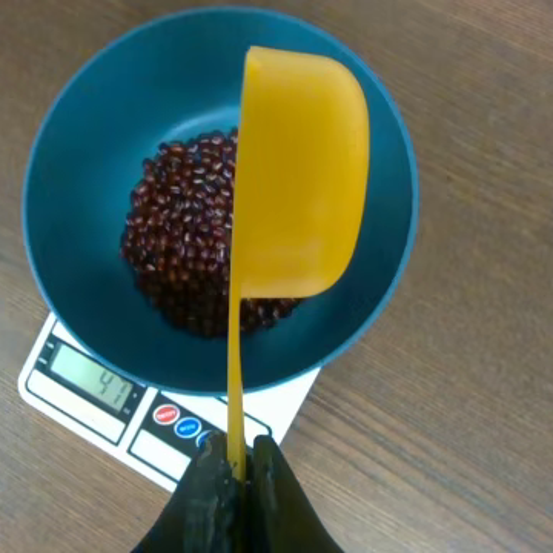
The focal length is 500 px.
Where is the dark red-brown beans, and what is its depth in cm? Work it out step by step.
Pixel: (174, 231)
Opposite edges: (172, 324), (182, 143)
Apparent size = √((182 - 172)² + (324 - 143)²) = 181 px
Real size ≈ 10.0 cm
Depth = focal length · real size / apparent size = 500 · 10.0 / 181 = 27.6 cm
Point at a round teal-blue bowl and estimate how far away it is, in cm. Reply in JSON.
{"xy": [66, 183], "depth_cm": 24.1}
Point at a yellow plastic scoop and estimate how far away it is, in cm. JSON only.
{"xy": [295, 169], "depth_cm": 11.3}
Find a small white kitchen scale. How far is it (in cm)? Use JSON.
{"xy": [100, 390], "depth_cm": 29.2}
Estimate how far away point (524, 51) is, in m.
0.312
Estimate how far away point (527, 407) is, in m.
0.286
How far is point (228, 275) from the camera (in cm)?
26.4
